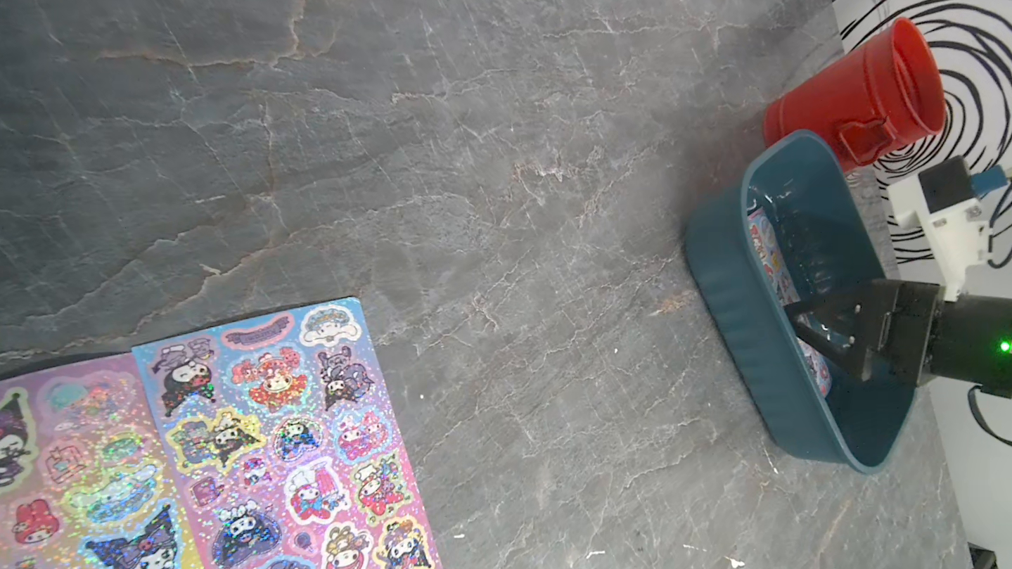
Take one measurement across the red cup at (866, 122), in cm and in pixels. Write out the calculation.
Actual size ≈ 8.9 cm
Opposite edges: (829, 66), (887, 153)
Size in the image = √((887 − 829)² + (153 − 66)²) = 105 px
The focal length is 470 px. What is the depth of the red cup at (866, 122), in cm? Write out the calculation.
Distance from the camera = focal length × actual size / size in the image = 470 × 8.9 / 105 = 39.8 cm
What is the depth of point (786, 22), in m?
0.526
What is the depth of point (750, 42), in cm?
47.9
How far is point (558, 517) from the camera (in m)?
0.283
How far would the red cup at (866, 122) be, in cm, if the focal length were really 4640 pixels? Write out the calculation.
Distance from the camera = focal length × actual size / size in the image = 4640 × 8.9 / 105 = 393.3 cm
